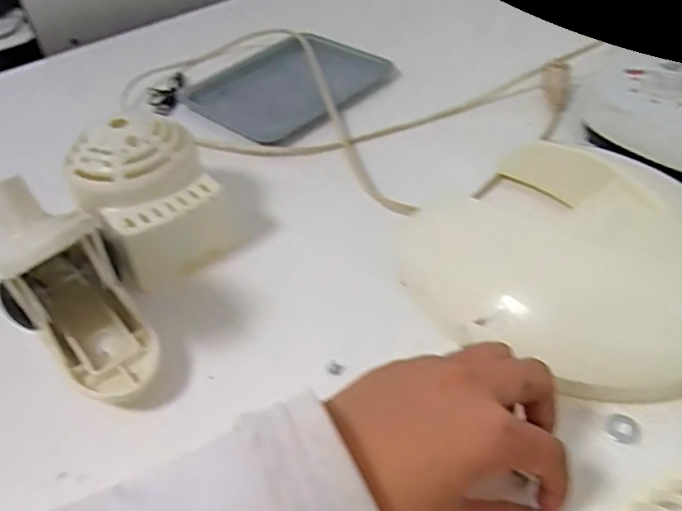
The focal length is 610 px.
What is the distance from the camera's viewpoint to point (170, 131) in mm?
394

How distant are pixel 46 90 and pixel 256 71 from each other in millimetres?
221

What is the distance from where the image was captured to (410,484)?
219 mm

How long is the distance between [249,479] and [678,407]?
0.221 metres

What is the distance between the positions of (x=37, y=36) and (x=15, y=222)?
1.447 ft

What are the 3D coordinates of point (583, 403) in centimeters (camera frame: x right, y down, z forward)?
(12.5, 7.6, 31.4)

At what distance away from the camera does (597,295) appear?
32.7 centimetres

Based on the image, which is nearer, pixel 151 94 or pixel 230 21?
pixel 151 94

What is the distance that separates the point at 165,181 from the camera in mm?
380

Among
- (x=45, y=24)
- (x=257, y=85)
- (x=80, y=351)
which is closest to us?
(x=80, y=351)

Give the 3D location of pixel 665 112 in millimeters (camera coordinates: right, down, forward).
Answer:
(227, -100, 424)

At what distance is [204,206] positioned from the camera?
382mm

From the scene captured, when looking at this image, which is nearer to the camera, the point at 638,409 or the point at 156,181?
the point at 638,409

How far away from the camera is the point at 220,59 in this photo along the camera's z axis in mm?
610

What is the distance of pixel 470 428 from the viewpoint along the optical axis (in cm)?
22.8

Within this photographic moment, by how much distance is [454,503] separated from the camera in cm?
23.0

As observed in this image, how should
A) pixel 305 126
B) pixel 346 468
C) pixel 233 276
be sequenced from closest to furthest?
pixel 346 468 → pixel 233 276 → pixel 305 126

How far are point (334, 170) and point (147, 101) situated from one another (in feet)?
0.699

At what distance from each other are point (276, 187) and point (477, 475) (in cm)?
27.2

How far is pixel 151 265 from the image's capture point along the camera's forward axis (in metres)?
0.375

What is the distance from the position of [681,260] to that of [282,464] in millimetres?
243

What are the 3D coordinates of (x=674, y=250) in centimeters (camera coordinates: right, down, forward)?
(18.2, -0.3, 33.1)

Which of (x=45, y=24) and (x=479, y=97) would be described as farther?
(x=45, y=24)
